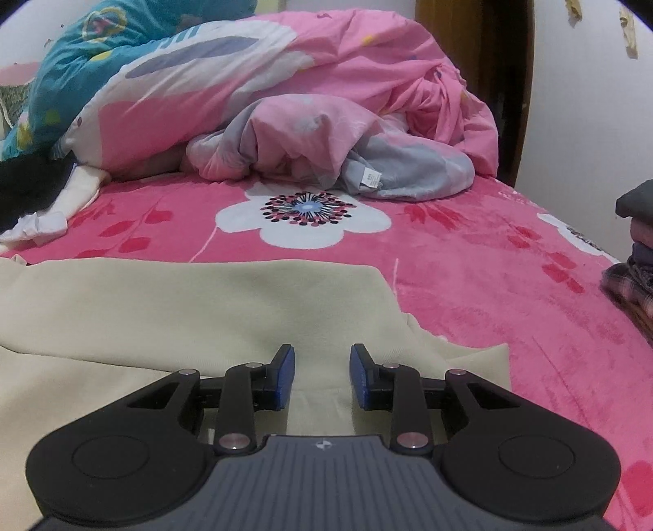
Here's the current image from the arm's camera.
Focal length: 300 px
Along the camera's viewing axis, point (379, 23) is 0.613 m out.
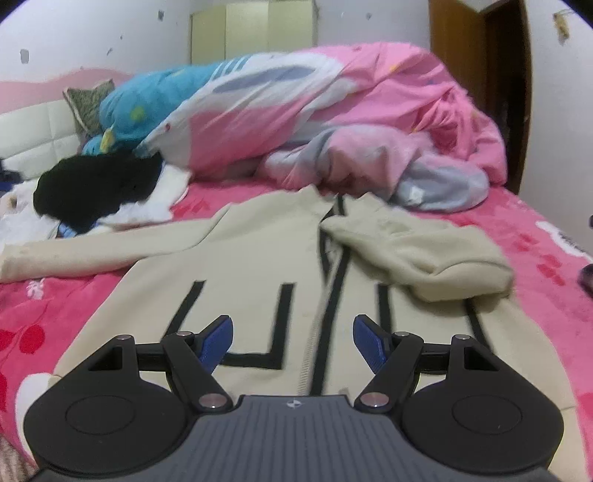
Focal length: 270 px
Along the camera's viewing axis, point (479, 122) is 0.733 m out.
